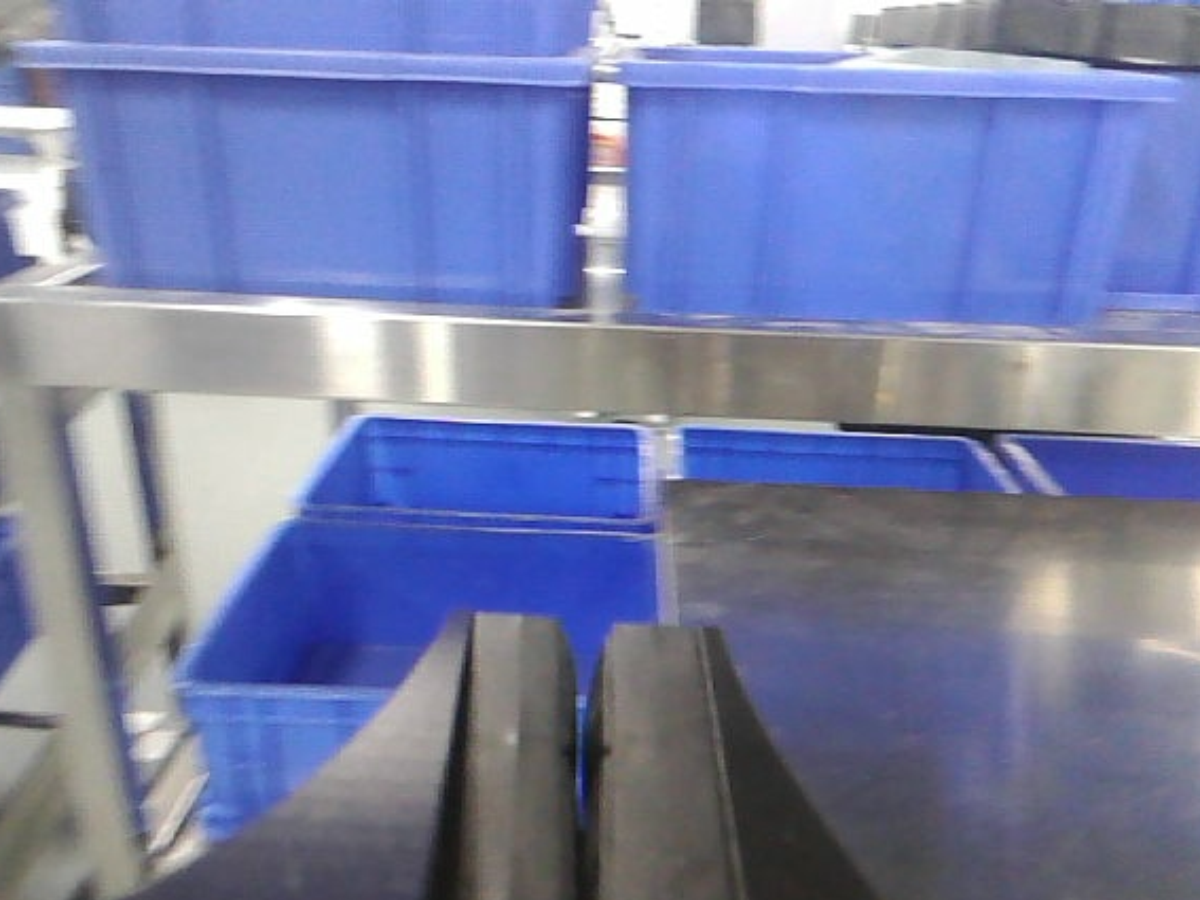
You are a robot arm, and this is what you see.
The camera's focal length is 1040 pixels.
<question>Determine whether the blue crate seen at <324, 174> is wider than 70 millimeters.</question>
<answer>Yes.</answer>
